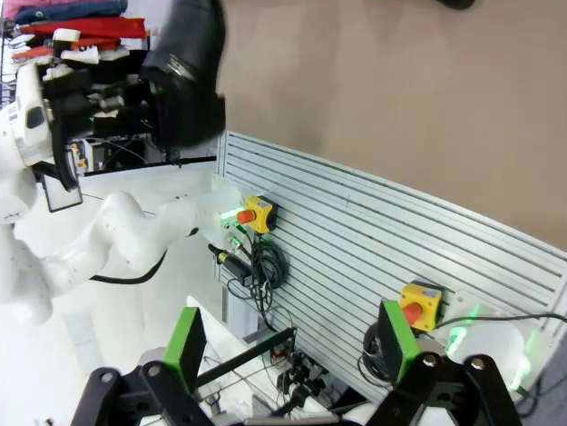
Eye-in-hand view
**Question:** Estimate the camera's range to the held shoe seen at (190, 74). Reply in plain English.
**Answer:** It's about 38.0 cm away.

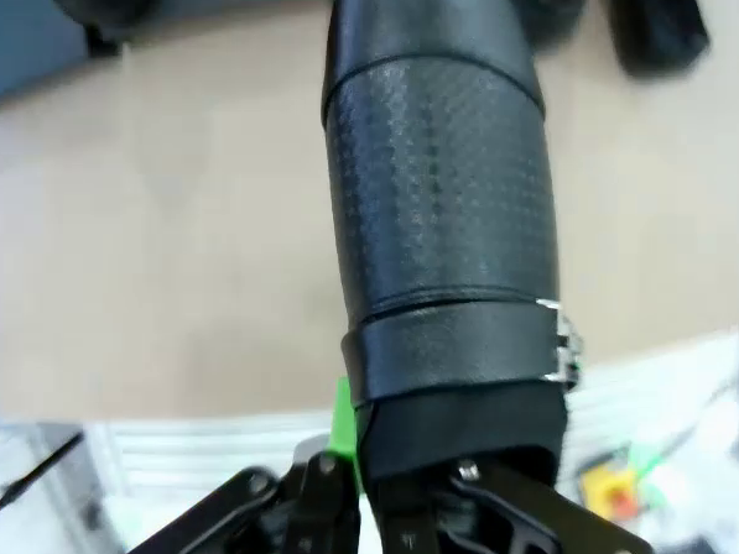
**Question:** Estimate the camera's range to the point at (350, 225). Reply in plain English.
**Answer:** It's about 11.7 cm away.

